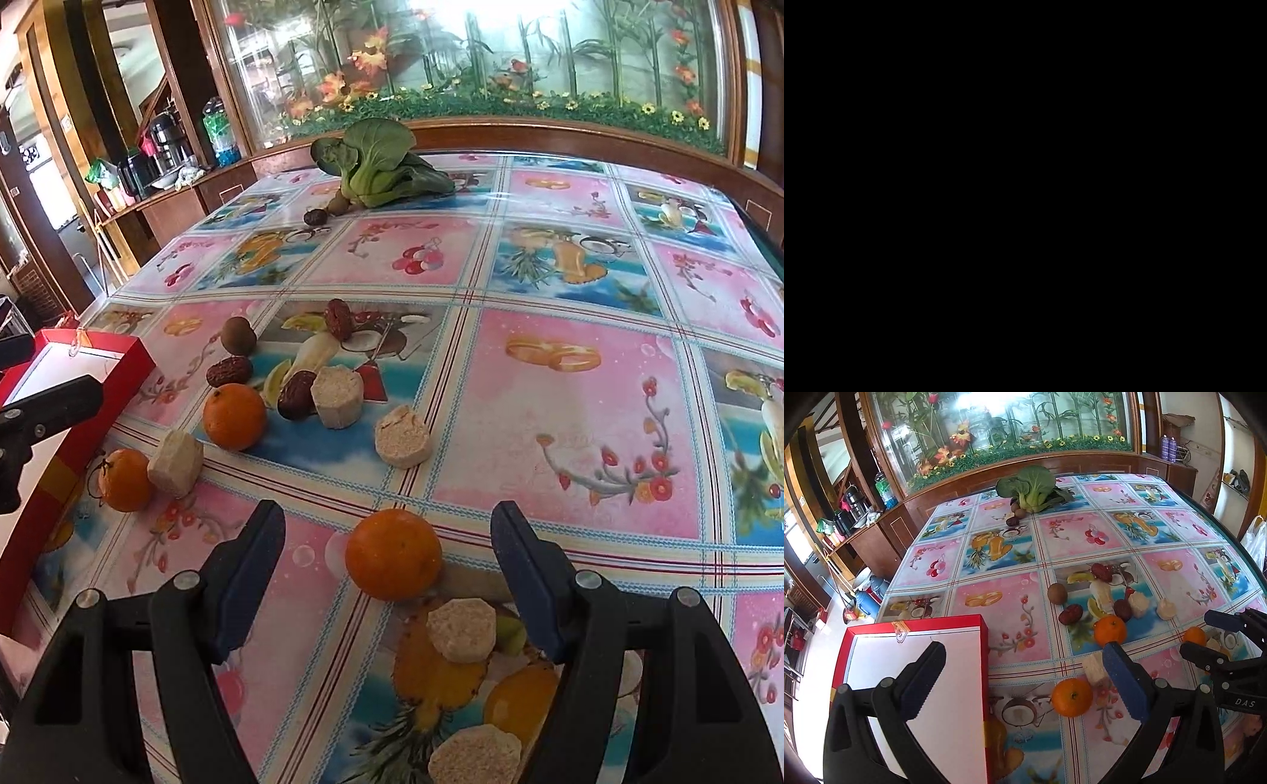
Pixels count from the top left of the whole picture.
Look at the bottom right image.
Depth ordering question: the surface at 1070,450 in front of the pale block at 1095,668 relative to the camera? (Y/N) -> N
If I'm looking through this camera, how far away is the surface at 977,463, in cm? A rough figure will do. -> 95 centimeters
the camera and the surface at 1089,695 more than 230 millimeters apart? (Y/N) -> N
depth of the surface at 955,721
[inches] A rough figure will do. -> 5 inches
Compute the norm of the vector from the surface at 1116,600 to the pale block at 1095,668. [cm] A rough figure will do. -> 10 centimeters
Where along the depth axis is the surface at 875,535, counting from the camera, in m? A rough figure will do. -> 0.97 meters
